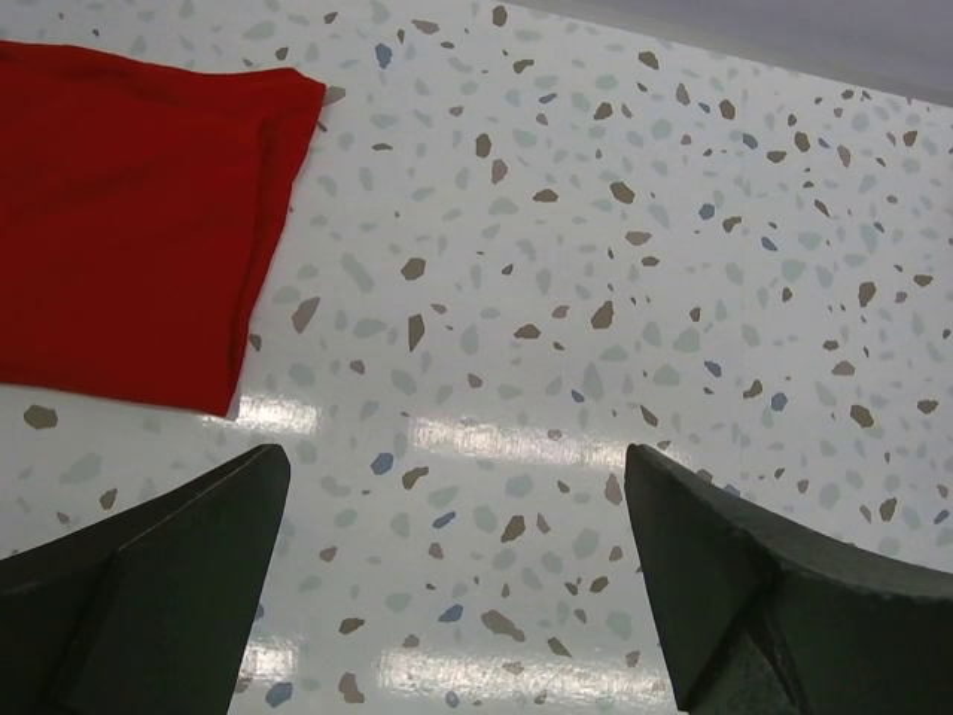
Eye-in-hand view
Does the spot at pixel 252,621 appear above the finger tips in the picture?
No.
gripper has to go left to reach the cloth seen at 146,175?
Yes.
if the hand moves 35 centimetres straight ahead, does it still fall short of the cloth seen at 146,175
No.
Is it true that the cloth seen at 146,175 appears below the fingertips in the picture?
No.
